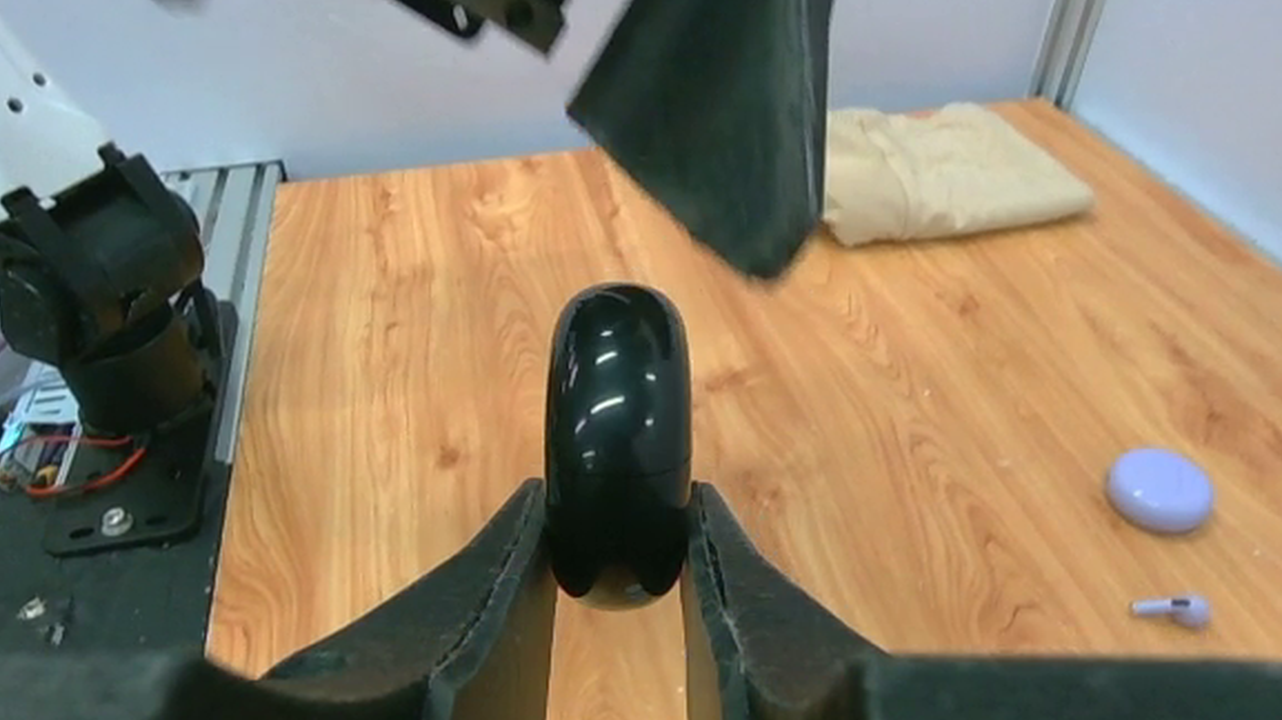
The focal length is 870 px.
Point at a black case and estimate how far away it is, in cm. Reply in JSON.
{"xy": [614, 407], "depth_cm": 11.3}
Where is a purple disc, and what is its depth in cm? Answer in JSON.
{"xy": [1158, 490], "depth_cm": 43.2}
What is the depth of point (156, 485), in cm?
44.6
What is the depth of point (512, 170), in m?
0.721
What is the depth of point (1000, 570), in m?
0.420
